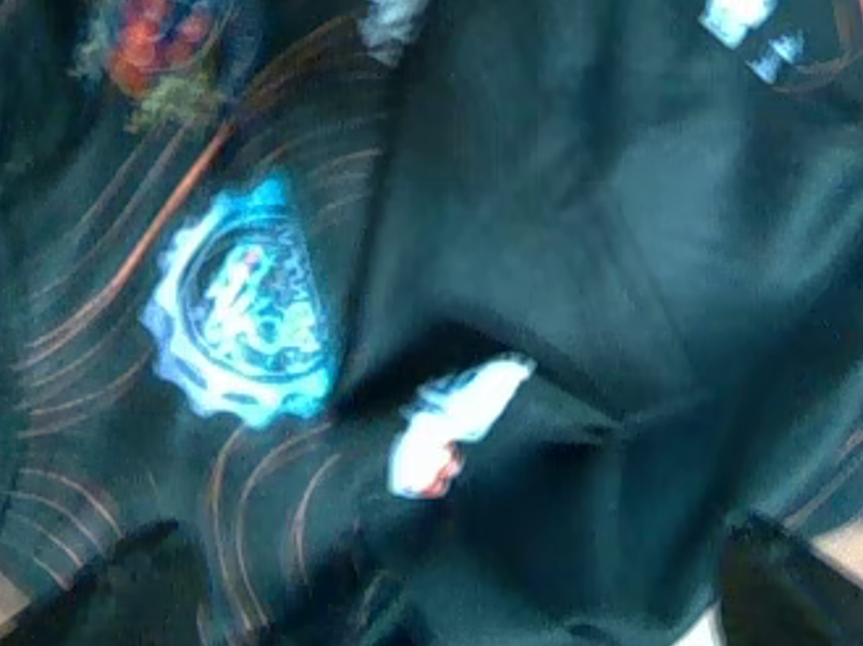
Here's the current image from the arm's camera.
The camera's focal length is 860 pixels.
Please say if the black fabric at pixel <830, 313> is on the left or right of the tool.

My answer: right.

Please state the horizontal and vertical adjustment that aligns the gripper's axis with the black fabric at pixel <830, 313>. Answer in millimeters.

It's 91 millimetres to the right and 32 millimetres down.

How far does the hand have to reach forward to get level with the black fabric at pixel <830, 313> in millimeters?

111 millimetres.

